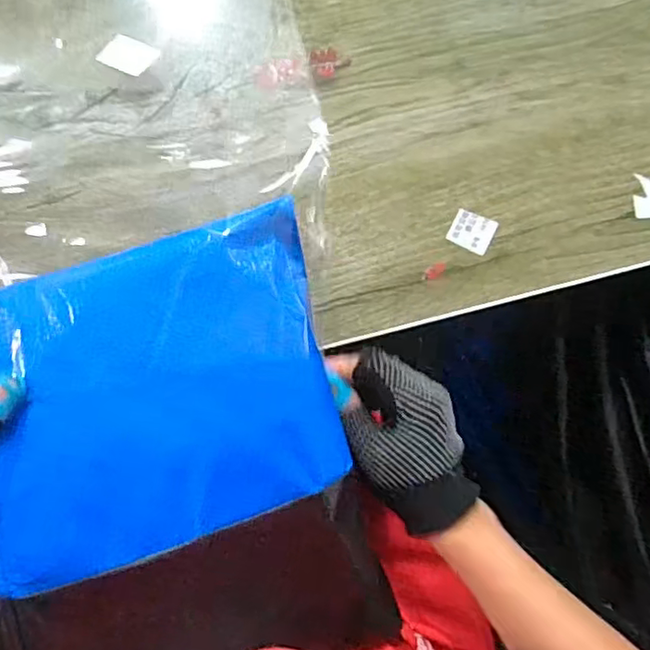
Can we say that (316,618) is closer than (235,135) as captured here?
Yes

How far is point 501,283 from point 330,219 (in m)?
0.133

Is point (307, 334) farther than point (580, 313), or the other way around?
point (580, 313)

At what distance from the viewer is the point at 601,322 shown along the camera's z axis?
1.877 ft

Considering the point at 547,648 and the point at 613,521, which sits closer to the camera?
the point at 547,648

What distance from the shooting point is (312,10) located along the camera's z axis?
0.461m

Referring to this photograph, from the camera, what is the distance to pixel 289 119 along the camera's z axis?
44.9cm

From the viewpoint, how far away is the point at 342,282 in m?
0.437

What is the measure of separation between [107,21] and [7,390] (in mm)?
312

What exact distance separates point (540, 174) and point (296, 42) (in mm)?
212

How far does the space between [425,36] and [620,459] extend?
393 millimetres

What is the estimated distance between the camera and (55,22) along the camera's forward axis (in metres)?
0.436

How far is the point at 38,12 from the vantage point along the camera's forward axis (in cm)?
43.7

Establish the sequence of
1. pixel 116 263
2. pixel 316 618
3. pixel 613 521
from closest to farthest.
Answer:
pixel 116 263, pixel 316 618, pixel 613 521

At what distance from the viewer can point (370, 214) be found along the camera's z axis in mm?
444

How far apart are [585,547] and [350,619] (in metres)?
0.306

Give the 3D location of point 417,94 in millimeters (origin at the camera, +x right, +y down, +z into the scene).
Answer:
(65, -177, 460)

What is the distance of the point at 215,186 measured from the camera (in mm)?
436

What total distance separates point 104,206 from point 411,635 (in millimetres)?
388

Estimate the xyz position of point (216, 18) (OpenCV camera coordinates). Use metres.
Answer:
(-0.090, -0.246, 0.452)

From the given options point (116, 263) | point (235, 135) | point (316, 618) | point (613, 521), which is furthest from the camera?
point (613, 521)

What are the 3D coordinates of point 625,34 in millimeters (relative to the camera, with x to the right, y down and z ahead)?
(222, -222, 486)

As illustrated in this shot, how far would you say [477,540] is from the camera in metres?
0.380
